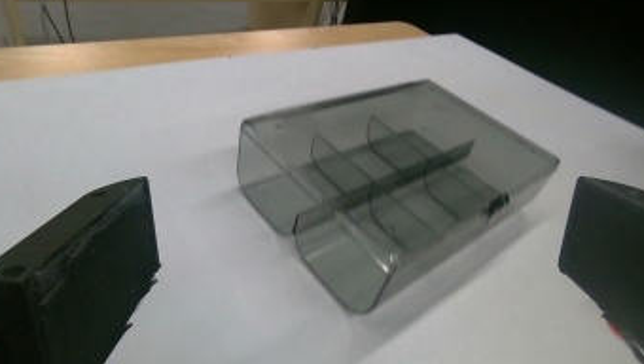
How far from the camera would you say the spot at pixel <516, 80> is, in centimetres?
53.5
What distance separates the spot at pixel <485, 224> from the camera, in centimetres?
24.6
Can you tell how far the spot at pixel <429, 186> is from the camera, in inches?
12.1
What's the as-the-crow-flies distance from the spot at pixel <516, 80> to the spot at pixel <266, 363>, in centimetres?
49.7
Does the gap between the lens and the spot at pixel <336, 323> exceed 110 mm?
yep
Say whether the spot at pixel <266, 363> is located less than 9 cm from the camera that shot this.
nope
